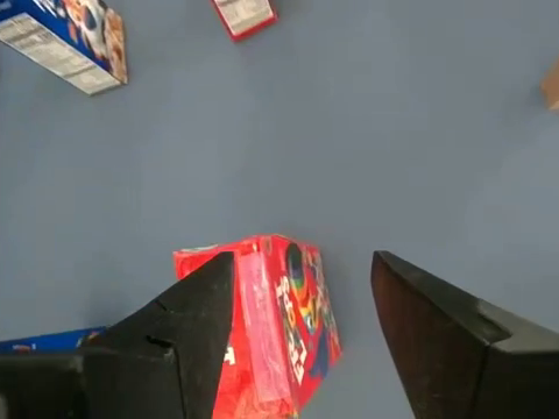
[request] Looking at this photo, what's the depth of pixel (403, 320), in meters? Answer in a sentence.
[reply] The camera is separated from pixel (403, 320) by 0.086 meters.
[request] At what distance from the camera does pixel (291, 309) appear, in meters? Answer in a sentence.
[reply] In this image, the depth of pixel (291, 309) is roughly 0.153 meters.
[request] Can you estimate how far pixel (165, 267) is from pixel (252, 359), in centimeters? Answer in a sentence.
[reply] Measured point to point, pixel (252, 359) and pixel (165, 267) are 17.1 centimeters apart.
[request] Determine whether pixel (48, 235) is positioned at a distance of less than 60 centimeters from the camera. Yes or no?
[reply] Yes
